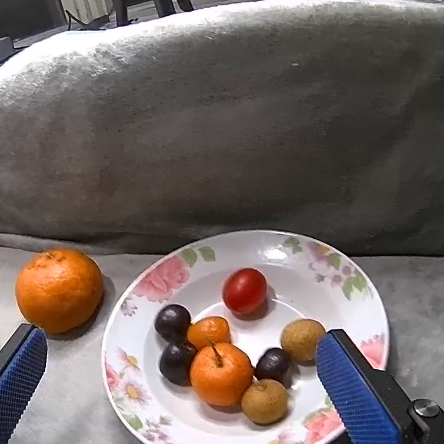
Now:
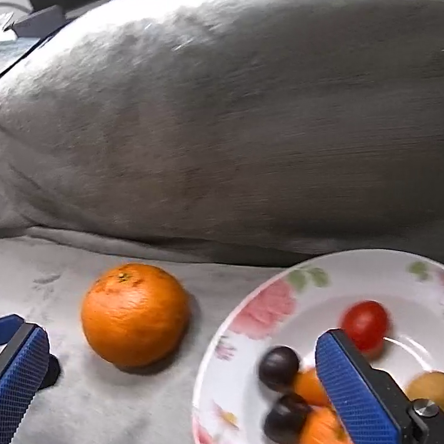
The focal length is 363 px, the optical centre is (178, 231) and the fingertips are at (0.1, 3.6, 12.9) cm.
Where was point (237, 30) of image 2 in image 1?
[137, 61]
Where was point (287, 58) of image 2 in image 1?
[173, 80]
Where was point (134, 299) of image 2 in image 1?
[57, 271]
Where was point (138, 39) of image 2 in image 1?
[67, 68]
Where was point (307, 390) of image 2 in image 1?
[194, 337]
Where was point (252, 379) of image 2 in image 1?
[151, 330]
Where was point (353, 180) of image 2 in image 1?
[229, 172]
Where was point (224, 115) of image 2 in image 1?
[127, 125]
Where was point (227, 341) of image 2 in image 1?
[131, 302]
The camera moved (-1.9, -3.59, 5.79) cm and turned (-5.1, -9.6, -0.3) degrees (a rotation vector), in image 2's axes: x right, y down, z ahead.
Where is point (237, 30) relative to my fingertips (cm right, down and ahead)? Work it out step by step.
Same point in image 1: (137, 61)
Lens distortion: too large to triangulate
Depth ≈ 15.8 cm
Right of the camera ≈ 2.9 cm
Down from the camera ≈ -9.9 cm
Offset = (right, down, depth) − fingertips = (2.9, -9.9, 15.8) − (0.1, 3.6, 12.9) = (2.8, -13.5, 2.9) cm
Would closing now pinch that exact spot? no
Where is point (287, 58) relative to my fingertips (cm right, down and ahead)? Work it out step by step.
Same point in image 1: (173, 80)
Lens distortion: too large to triangulate
Depth ≈ 15.6 cm
Right of the camera ≈ 5.3 cm
Down from the camera ≈ -8.4 cm
Offset = (right, down, depth) − fingertips = (5.3, -8.4, 15.6) − (0.1, 3.6, 12.9) = (5.2, -12.0, 2.7) cm
Would closing now pinch that exact spot? no
